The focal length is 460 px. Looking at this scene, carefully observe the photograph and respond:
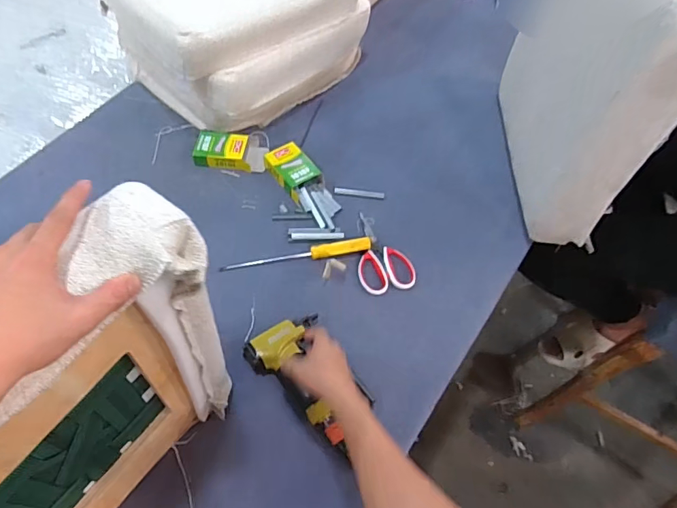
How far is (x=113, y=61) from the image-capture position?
4.592 ft

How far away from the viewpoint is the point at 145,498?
61.5cm

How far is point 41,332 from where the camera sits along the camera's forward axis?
0.270m

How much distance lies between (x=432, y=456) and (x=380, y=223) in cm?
85.6

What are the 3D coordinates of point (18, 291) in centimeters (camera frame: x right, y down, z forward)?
(-20.8, 2.4, 27.1)

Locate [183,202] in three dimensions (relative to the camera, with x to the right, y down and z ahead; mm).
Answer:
(-321, -103, 918)

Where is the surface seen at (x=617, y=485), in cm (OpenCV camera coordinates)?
(76.8, 65.8, 139.7)

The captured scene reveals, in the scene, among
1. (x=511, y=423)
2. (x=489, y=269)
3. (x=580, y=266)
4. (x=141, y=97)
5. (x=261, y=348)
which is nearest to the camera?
(x=261, y=348)

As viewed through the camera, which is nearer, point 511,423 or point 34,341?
point 34,341

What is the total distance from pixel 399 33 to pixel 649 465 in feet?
4.765

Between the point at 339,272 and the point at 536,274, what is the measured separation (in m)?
0.635

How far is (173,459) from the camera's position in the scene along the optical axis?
2.124 feet

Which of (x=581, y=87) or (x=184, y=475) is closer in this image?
(x=184, y=475)

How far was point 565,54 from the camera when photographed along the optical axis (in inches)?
30.93

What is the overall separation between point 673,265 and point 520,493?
0.710 m

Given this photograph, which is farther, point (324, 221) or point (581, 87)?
point (324, 221)

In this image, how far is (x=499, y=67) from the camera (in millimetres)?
1203

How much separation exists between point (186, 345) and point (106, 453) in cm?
19.4

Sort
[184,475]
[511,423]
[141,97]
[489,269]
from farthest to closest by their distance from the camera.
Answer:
[511,423] → [141,97] → [489,269] → [184,475]

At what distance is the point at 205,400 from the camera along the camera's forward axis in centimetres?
64.0

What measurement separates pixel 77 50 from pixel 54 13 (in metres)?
0.240

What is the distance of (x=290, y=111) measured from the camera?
3.633ft

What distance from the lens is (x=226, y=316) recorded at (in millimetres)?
793
